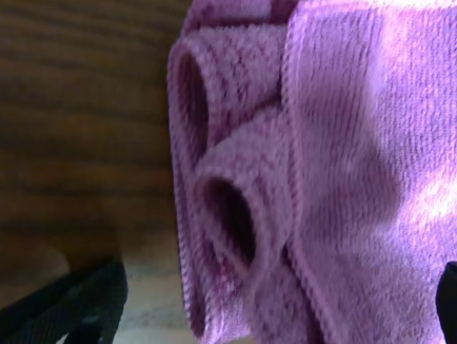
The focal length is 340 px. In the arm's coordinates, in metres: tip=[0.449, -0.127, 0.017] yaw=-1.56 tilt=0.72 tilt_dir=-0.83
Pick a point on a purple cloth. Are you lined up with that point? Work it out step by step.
Purple cloth: pixel (354, 92)
Spot straight below the gripper: (275, 276)
Gap right in the picture: about 0.019 m
Gap up in the picture: about 0.052 m
Picture right, in the arm's axes = (cos(yaw), sin(yaw)) = (cos(-1.56), sin(-1.56)) = (0.011, -1.000)
Picture up, in the arm's axes = (-sin(yaw), cos(yaw)) = (1.000, 0.011)
Move = gap right * picture right + gap up * picture up = 0.019 * (0.011, -1.000) + 0.052 * (1.000, 0.011) = (0.052, -0.018) m
Goal = tip + move = (0.449, -0.127) + (0.052, -0.018) = (0.501, -0.145) m
Length of the move = sqrt(0.052^2 + (-0.018)^2) = 0.055 m
Lined up (within 0.02 m)? 0.055 >= 0.02, so no
